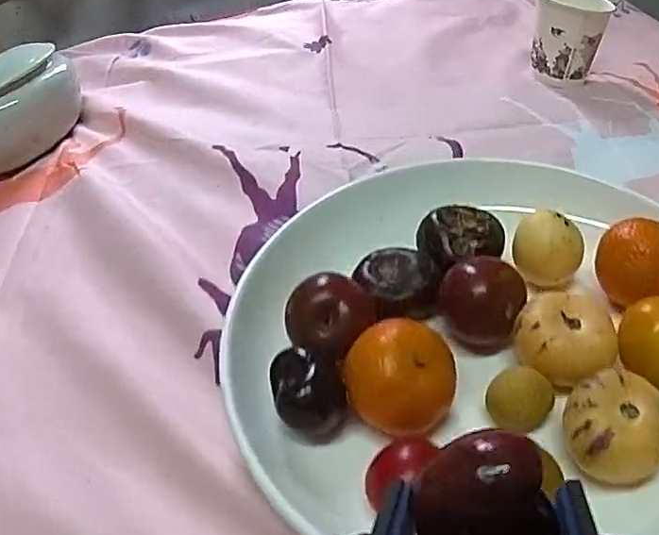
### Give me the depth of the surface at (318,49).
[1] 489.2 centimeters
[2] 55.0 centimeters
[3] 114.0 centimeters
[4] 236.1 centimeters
[2] 55.0 centimeters

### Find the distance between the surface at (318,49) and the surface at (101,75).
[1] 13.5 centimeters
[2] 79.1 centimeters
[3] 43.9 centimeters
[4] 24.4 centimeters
[4] 24.4 centimeters

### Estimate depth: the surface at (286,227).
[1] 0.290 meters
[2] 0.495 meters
[1] 0.290 meters

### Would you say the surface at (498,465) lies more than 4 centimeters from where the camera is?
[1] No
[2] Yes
[2] Yes

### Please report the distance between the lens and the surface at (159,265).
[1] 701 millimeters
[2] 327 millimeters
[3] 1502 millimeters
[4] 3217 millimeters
[2] 327 millimeters

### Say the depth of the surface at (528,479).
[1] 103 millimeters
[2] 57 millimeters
[1] 103 millimeters

